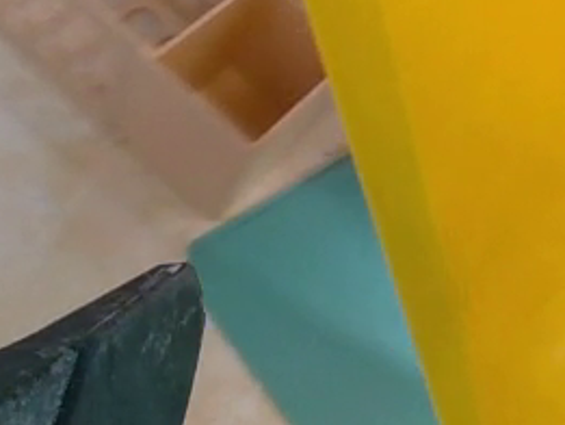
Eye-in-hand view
**What depth does the camera see the spot at 293,46 at? I need it in centimetres. No need to be exact.**
~50 cm

**Give me the range from the camera to the spot at 386,343. I need it in centimetres. No need to be exact.**
~51 cm

**In the actual world, the spot at 386,343 is how far from the spot at 371,235? I need it in centimetres. No need to be exact.**
~6 cm

